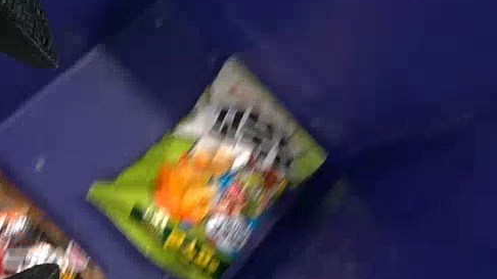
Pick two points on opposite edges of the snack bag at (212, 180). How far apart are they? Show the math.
True size ≈ 21.8 cm
Edge pixels: (142, 251), (284, 109)
Apparent size = sqrt((284 - 142)^2 + (251 - 109)^2) = 201 px
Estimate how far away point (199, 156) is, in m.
0.42
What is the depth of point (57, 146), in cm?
42.9
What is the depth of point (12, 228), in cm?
36.9
